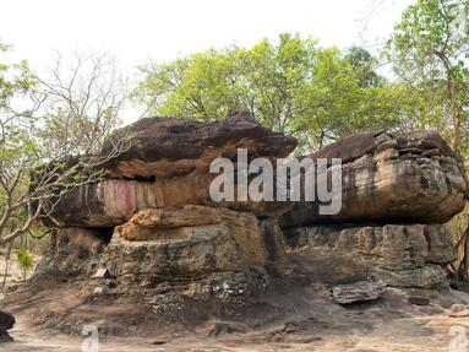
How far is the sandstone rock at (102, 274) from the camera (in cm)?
882.0
